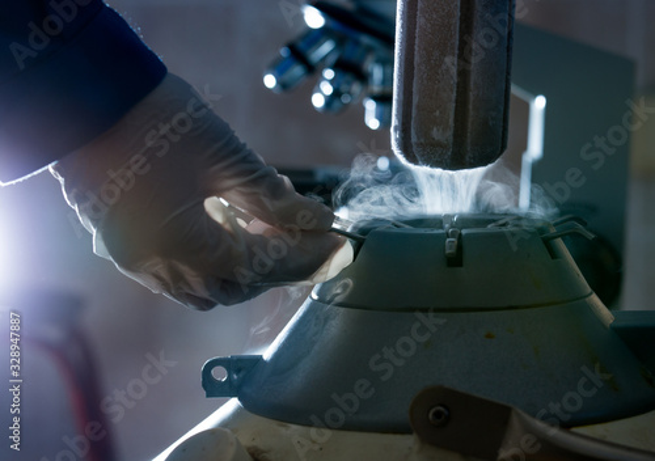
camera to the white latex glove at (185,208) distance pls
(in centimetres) Approx. 65.0 centimetres
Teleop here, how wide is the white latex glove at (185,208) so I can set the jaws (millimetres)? Approx. 106 millimetres
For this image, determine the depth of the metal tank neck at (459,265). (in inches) Approx. 24.3 inches
